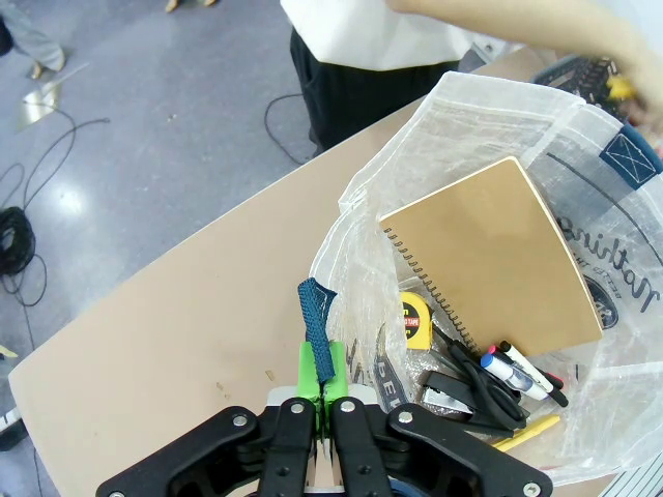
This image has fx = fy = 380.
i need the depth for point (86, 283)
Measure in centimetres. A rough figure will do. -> Close to 142 cm.
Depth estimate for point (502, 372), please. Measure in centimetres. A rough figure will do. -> It's about 28 cm away.
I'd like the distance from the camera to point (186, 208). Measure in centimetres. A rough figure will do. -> It's roughly 147 cm from the lens.
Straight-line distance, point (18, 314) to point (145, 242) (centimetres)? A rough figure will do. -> I get 86 cm.
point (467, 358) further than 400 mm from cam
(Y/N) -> N
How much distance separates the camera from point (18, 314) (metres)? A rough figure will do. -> About 1.41 m from the camera.
